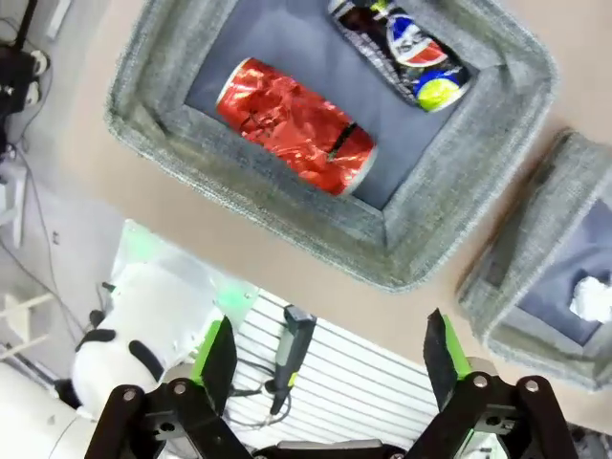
the point at [156, 404]/the point at [326, 199] closer to camera ... the point at [156, 404]
the point at [208, 278] observed depth ... 525 mm
dist the point at [420, 317] to the point at [156, 404] ... 320 mm
foreground pick, the point at [420, 317] vs the point at [29, 157] ... the point at [420, 317]
the point at [440, 203] camera depth ... 285 mm
depth to the point at [65, 223] ... 1362 mm
